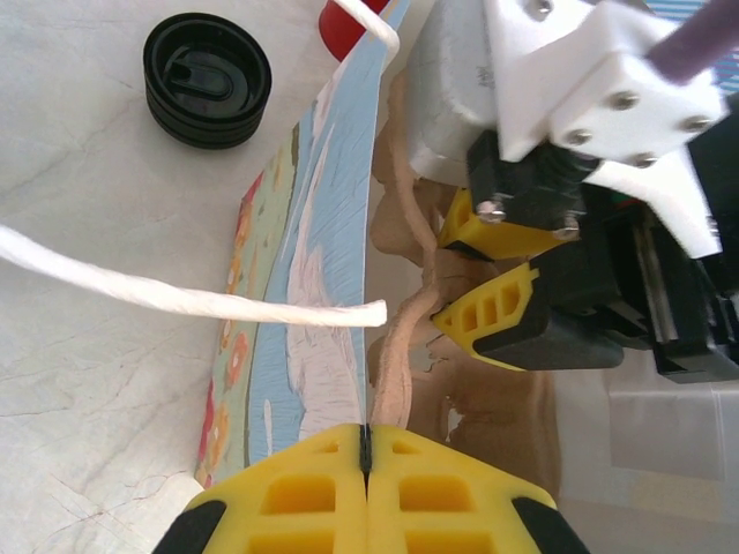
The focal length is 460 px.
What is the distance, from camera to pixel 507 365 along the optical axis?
16.9cm

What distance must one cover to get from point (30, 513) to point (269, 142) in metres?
0.313

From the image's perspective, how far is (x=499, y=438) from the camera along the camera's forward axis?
20.9 centimetres

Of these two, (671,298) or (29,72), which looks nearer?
(671,298)

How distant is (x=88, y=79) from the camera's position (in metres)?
0.343

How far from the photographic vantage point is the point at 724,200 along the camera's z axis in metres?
0.113

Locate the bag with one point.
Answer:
(329, 219)

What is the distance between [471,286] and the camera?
0.191 m

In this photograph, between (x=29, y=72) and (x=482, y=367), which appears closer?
(x=482, y=367)

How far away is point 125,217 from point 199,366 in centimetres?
12.1

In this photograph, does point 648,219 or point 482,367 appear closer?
point 648,219

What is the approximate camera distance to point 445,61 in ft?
0.309

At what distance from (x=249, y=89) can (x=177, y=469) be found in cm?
28.3

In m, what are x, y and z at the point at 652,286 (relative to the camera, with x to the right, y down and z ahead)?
(0.075, 0.002, 0.116)

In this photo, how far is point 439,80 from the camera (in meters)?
0.095

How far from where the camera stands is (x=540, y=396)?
202 mm

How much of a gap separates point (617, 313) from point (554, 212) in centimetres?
5.1

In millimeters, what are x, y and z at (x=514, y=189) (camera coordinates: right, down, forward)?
(32, -19, 95)
